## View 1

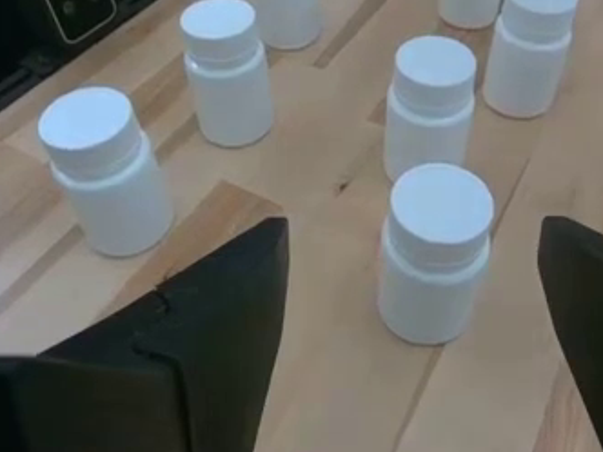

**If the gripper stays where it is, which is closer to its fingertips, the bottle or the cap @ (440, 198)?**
The cap.

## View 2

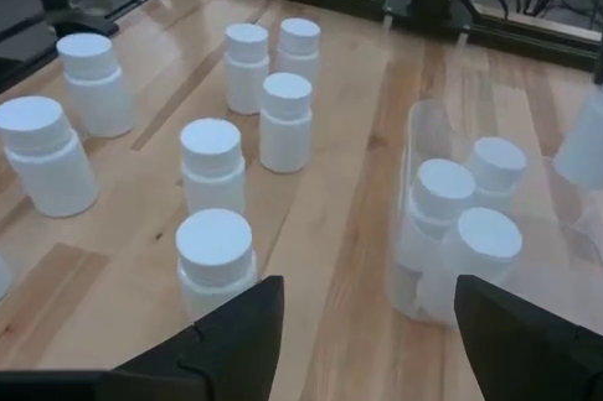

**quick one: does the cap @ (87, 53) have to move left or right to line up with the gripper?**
Right.

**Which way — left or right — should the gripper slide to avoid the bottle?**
Right.

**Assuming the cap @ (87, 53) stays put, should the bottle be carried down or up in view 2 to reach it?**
Up.

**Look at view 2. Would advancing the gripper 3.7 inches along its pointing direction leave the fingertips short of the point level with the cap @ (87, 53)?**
Yes.

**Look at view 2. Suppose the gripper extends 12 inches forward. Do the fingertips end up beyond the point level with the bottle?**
Yes.

